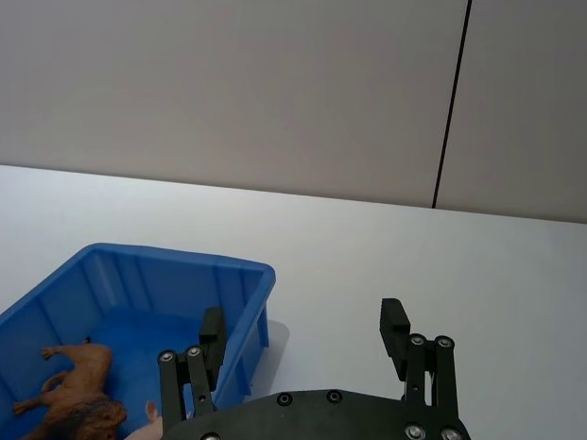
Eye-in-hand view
**Question:** Tell me how far into the scene the spot at pixel <88, 381> sits, measured from the camera.
A. 14.6 cm B. 25.9 cm
**Answer:** B

**Question:** Which one is deeper in the image, the spot at pixel <544, 101> or the spot at pixel <241, 185>?
A. the spot at pixel <544, 101> B. the spot at pixel <241, 185>
**Answer:** B

**Question:** Check whether the spot at pixel <212, 206> lies at a greater depth than the spot at pixel <83, 389>.
A. Yes B. No
**Answer:** A

**Question:** Which is closest to the camera between the spot at pixel <545, 25> and the spot at pixel <421, 199>?
A. the spot at pixel <545, 25> B. the spot at pixel <421, 199>
**Answer:** A

**Question:** How far apart are the spot at pixel <544, 101> and the spot at pixel <241, 185> in real space, point to point?
A. 40.4 cm B. 154.6 cm C. 79.0 cm
**Answer:** A

**Question:** Report the point-to-point distance between the spot at pixel <212, 206> and the spot at pixel <83, 389>.
A. 61.3 cm B. 15.7 cm C. 121.1 cm D. 31.0 cm
**Answer:** D

**Question:** How distant is the spot at pixel <88, 381> from the spot at pixel <421, 199>?
A. 20.4 cm B. 43.1 cm C. 29.6 cm
**Answer:** B

